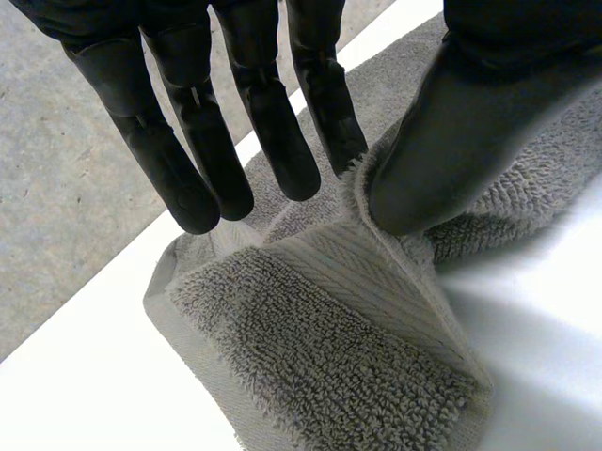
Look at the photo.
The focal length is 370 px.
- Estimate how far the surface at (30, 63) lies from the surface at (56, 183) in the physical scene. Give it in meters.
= 0.17
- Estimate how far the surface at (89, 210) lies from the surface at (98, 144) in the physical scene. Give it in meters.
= 0.10
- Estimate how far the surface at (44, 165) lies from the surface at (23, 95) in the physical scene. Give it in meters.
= 0.10
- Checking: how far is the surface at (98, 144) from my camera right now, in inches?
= 22
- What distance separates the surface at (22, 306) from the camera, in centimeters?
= 54
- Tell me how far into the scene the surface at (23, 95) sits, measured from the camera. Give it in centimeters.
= 51
